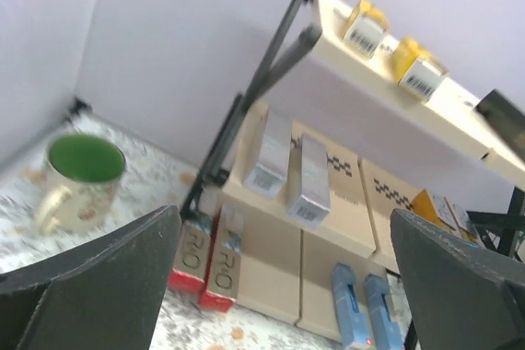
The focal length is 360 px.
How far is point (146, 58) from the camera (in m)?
0.675
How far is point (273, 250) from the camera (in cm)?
69.0
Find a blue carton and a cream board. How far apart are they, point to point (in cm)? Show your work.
Blue carton: pixel (353, 322), depth: about 62.3 cm
Cream board: pixel (388, 193), depth: about 65.6 cm
Gap across the image: about 23.2 cm
Depth gap = 65.6 - 62.3 = 3.3 cm
Straight-line distance = sqrt(gap across the image^2 + depth gap^2) = sqrt(23.2^2 + 3.3^2) = 23.4 cm
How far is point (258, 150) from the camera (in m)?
0.460
